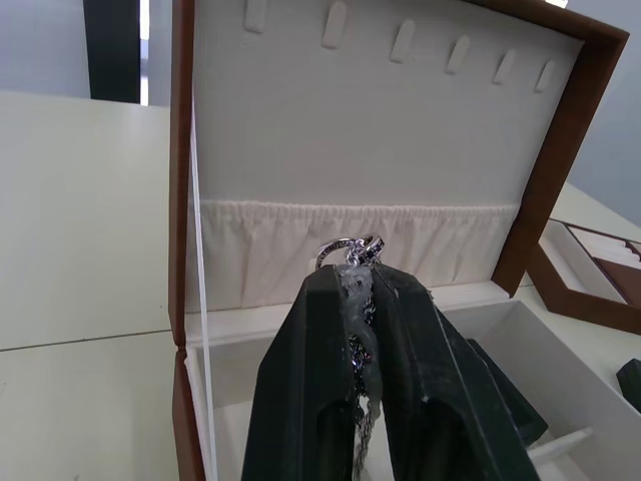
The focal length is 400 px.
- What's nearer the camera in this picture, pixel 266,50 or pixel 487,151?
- Pixel 266,50, it seems.
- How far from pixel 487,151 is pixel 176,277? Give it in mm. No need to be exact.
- About 185mm, straight-line.
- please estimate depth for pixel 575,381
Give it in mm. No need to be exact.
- The depth is 232mm.
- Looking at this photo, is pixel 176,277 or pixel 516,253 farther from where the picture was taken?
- Pixel 516,253.
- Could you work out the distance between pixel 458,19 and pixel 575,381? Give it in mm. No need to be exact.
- Roughly 211mm in a straight line.
